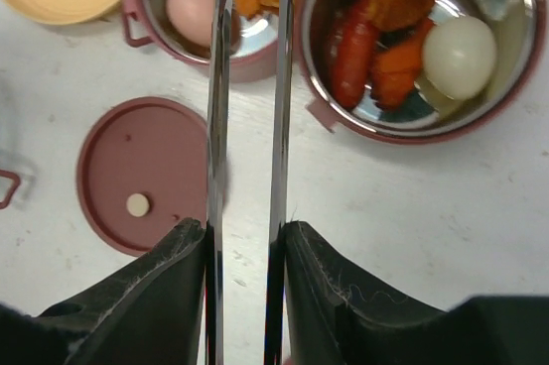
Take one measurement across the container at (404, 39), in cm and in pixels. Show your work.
True span ≈ 14.2 cm
Edges: (295, 39), (544, 39)
Apparent span = 544 − 295 = 249 px
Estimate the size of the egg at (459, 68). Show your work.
True span ≈ 5.7 cm
Edges: (459, 17), (459, 99)
Apparent span = 99 − 17 = 82 px
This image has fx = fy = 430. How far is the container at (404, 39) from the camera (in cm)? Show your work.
Depth = focal length × true span ÷ apparent span = 430 × 14.2 ÷ 249 = 24.5 cm
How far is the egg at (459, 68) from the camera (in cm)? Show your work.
Depth = focal length × true span ÷ apparent span = 430 × 5.7 ÷ 82 = 29.9 cm
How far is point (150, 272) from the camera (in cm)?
9.3
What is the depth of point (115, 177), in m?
0.41
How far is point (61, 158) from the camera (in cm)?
42.5
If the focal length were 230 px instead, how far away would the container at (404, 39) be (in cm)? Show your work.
Depth = focal length × true span ÷ apparent span = 230 × 14.2 ÷ 249 = 13.1 cm
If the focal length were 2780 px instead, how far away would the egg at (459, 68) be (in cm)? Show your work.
Depth = focal length × true span ÷ apparent span = 2780 × 5.7 ÷ 82 = 193.2 cm
